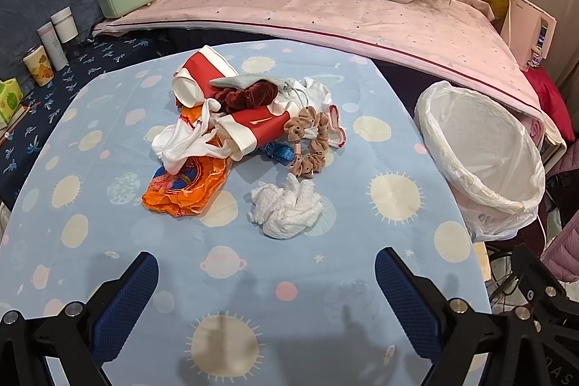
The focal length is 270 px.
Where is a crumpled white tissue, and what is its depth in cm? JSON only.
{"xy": [288, 210], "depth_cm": 24.3}
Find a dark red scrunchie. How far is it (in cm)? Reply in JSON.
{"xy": [249, 96], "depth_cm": 30.4}
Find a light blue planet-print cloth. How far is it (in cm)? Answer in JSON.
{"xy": [221, 273], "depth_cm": 23.7}
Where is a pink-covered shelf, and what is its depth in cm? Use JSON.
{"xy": [307, 9], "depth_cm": 56.3}
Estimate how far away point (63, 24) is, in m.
0.63
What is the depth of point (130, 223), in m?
0.28
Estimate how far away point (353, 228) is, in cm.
25.4
